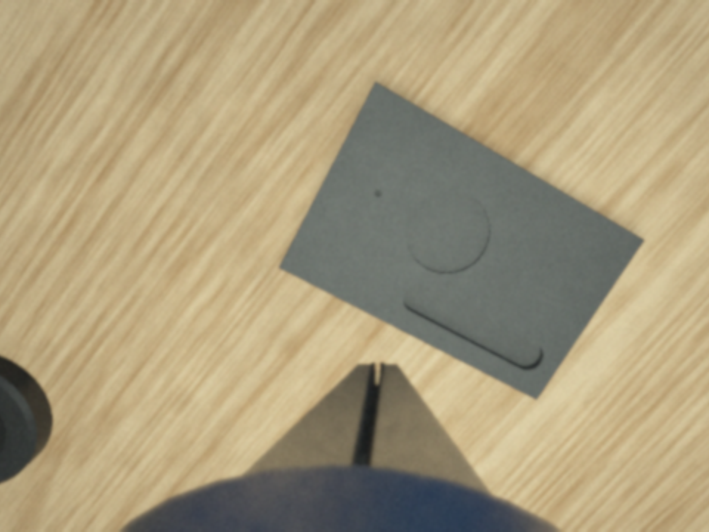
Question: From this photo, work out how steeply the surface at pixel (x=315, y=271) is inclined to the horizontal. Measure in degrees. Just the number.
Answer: 0

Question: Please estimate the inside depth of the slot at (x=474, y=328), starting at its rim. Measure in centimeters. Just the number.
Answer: 0.7

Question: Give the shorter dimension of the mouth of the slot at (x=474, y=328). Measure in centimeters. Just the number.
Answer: 1.9

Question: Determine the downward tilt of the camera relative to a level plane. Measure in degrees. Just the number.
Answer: 75

